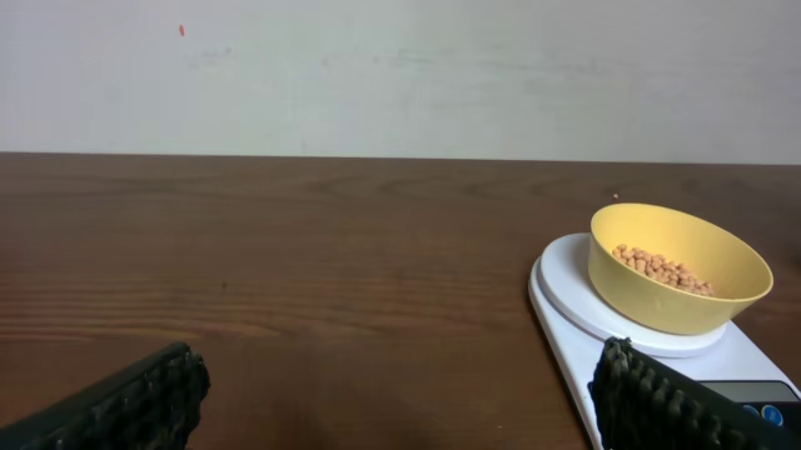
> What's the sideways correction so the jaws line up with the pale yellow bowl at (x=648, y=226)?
21.1 centimetres right
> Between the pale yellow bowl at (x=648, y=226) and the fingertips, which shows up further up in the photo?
the pale yellow bowl at (x=648, y=226)
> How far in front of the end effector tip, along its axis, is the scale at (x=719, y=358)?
14.5 centimetres
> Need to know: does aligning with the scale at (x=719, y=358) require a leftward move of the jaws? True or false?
false
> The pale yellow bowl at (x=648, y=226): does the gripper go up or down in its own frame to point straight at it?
down
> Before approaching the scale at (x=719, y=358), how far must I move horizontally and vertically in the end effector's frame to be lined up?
22.5 centimetres right / 13.9 centimetres down
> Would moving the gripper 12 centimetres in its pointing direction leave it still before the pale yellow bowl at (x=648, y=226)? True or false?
true
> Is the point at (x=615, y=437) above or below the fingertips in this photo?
below
